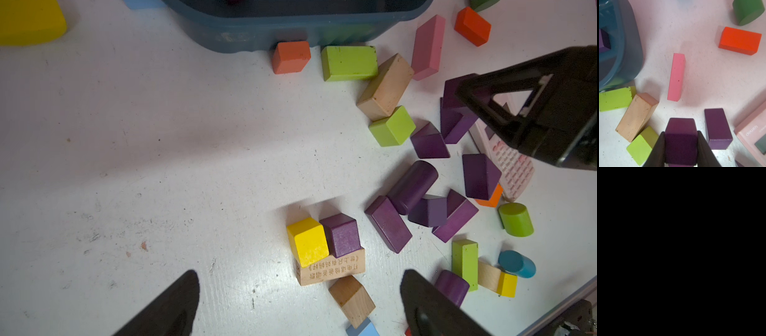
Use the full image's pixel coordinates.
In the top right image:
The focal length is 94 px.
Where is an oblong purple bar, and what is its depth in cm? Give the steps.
Position in the image: (718, 126)
Edges: (706, 130), (729, 128)
Span in pixels = √((729 - 706)² + (130 - 128)²) = 23 px
Physical span ≈ 3.2 cm
Depth = focal length · physical span / span in pixels = 94 · 3.2 / 23 = 13.1 cm
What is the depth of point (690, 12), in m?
0.15
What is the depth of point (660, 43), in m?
0.16
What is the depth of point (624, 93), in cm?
15.2
